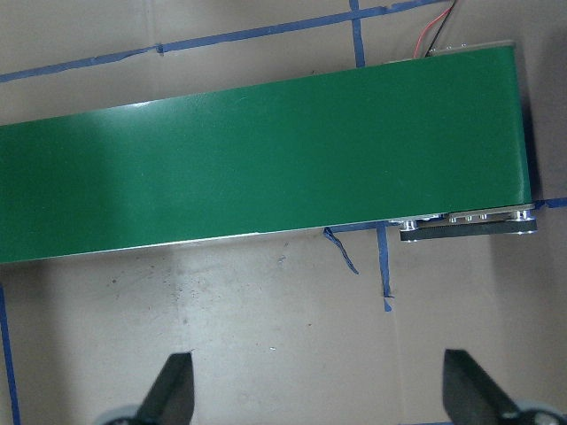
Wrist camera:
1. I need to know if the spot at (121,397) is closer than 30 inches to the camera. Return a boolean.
True
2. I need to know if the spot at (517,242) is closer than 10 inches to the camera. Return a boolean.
False
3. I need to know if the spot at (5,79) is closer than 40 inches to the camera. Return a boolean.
True
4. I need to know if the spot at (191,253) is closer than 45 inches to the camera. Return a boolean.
True
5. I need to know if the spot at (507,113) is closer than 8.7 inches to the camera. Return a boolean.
False
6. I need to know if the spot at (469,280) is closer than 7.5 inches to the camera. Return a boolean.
False
